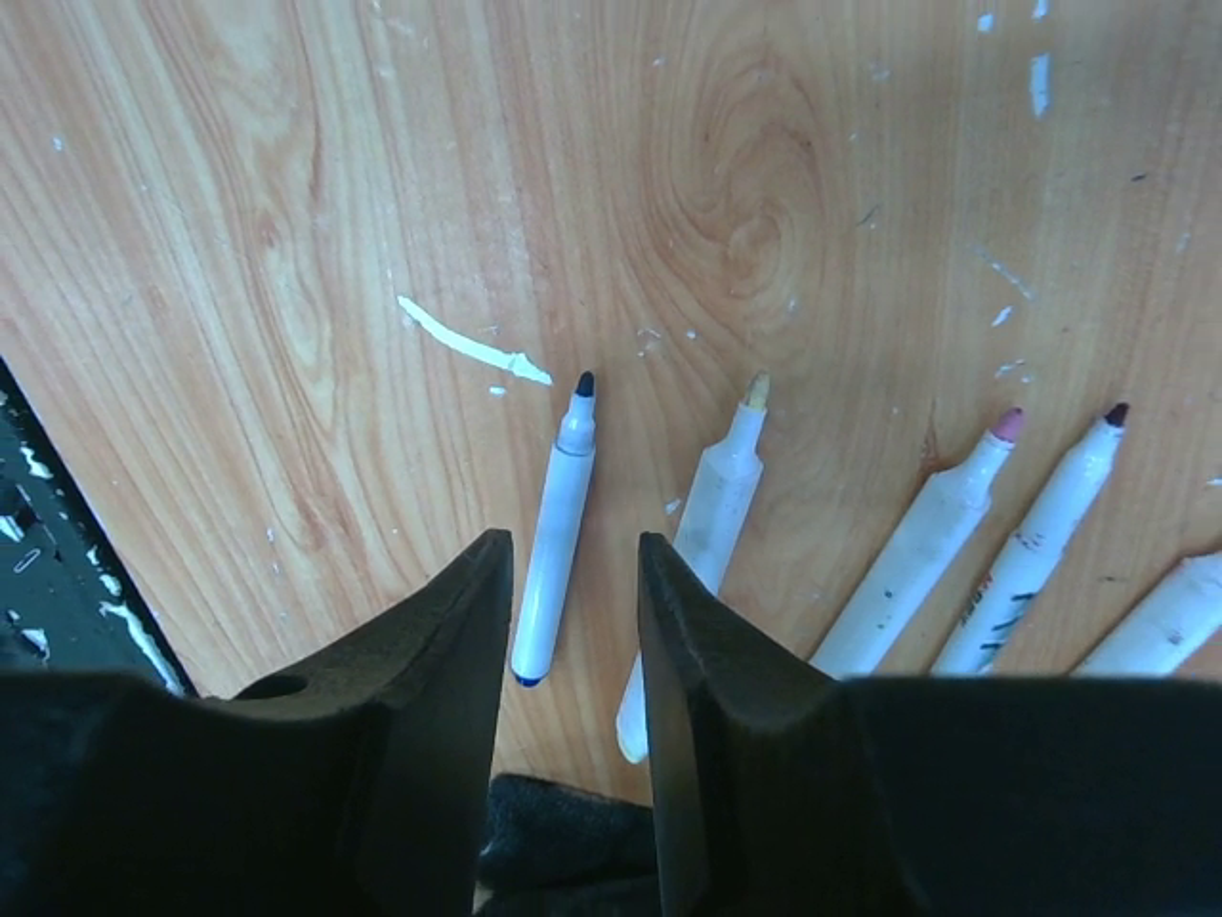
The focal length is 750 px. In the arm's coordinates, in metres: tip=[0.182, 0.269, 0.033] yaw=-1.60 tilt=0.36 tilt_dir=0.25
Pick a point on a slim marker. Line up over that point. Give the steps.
Slim marker: at (1173, 621)
Where the gripper would land: (582, 509)
Offset right in the image: about 0.126 m
Offset up in the image: about -0.015 m
Image right, in the arm's axes = (cos(yaw), sin(yaw)) = (cos(-1.60), sin(-1.60)) = (-0.029, -1.000)
Image up, in the arm's axes = (-sin(yaw), cos(yaw)) = (1.000, -0.029)
Move = offset right * image right + offset up * image up = 0.126 * (-0.029, -1.000) + (-0.015) * (1.000, -0.029) = (-0.019, -0.126) m
Target = tip + move = (0.182, 0.269) + (-0.019, -0.126) = (0.163, 0.143) m
Length of the move = sqrt((-0.019)^2 + (-0.126)^2) = 0.127 m
Lined up before the move (within 0.02 m)? 0.127 >= 0.02, so no
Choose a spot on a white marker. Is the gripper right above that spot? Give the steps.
White marker: at (1028, 558)
Where the gripper would land: (582, 509)
Offset right in the image: about 0.092 m
Offset up in the image: about -0.002 m
Image right, in the arm's axes = (cos(yaw), sin(yaw)) = (cos(-1.60), sin(-1.60)) = (-0.029, -1.000)
Image up, in the arm's axes = (-sin(yaw), cos(yaw)) = (1.000, -0.029)
Move = offset right * image right + offset up * image up = 0.092 * (-0.029, -1.000) + (-0.002) * (1.000, -0.029) = (-0.005, -0.092) m
Target = tip + move = (0.182, 0.269) + (-0.005, -0.092) = (0.177, 0.177) m
Length of the move = sqrt((-0.005)^2 + (-0.092)^2) = 0.092 m
Lined up (within 0.02 m)? 0.092 >= 0.02, so no
